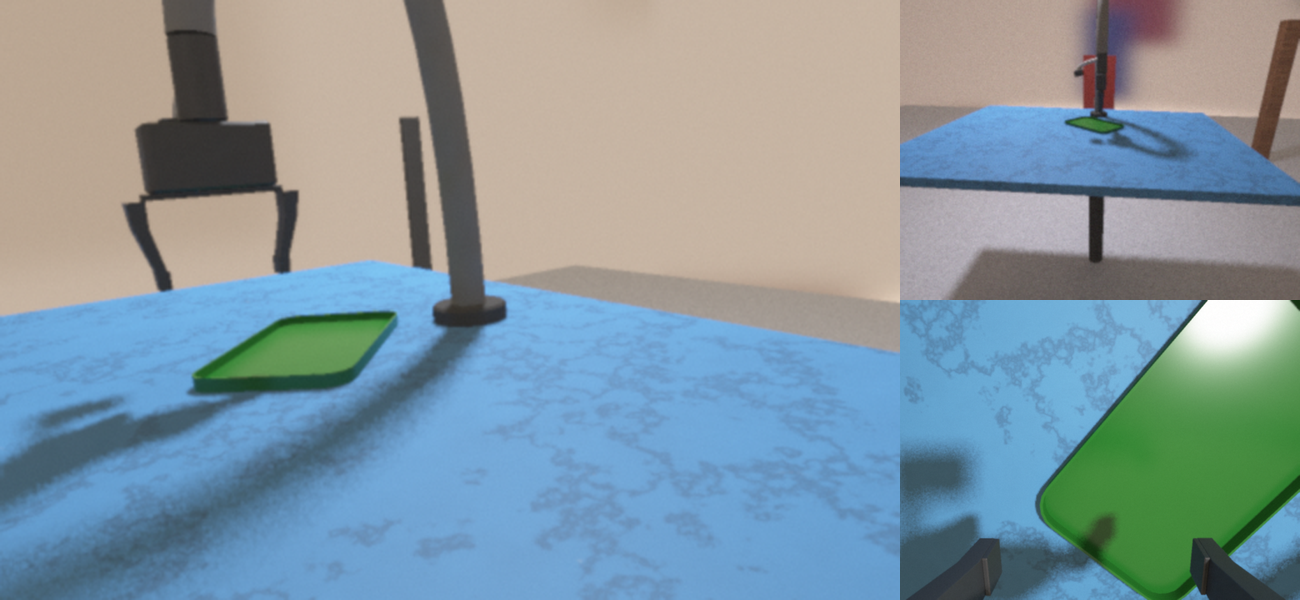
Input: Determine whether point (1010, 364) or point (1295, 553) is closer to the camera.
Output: Closer: point (1010, 364)
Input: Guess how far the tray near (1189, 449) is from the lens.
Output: Depth: 0.222 m.
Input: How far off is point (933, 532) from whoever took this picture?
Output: Close to 0.242 m.
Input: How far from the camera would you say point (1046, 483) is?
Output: Maybe 0.232 m.
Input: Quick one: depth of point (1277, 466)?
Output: Approximately 0.226 m.
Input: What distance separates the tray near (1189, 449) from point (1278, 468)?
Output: About 0.075 m apart.
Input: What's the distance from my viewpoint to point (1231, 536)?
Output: Approximately 0.241 m.
